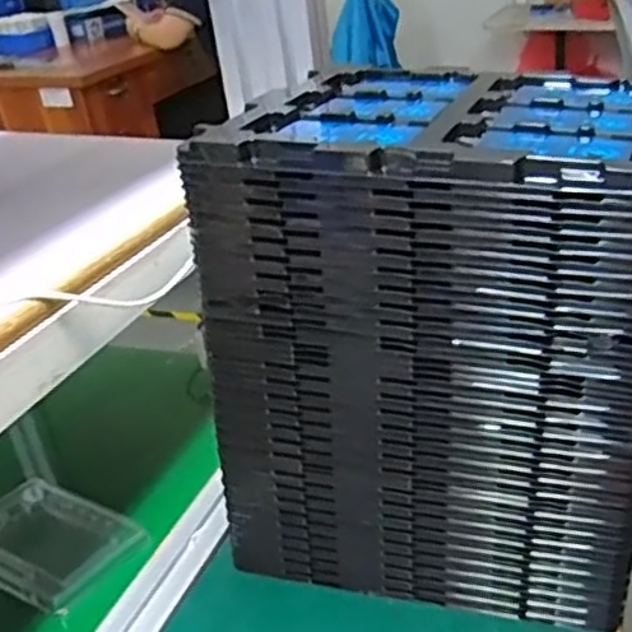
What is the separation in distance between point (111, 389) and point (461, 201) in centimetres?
68.4

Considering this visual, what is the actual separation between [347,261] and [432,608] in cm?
24.9

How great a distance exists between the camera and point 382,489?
496mm

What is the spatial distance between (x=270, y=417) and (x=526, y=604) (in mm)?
208

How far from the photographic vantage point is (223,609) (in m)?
0.542

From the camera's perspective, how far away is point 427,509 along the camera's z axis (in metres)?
0.488

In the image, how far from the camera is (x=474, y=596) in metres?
0.507

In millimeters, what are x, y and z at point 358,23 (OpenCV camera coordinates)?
(148, -904, 2446)

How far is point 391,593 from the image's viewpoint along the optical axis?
52.7cm

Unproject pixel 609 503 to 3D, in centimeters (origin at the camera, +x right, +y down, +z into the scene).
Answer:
(17.6, 11.2, 43.9)

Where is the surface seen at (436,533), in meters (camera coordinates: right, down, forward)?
(0.080, 0.141, 0.493)

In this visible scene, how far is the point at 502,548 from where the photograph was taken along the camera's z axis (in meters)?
0.480

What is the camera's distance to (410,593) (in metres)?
0.522

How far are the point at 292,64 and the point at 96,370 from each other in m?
0.504

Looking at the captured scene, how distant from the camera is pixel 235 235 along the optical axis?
0.455 meters

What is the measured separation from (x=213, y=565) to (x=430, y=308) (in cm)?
27.5

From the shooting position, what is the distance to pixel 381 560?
1.708 feet

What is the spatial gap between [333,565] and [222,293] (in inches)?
8.17
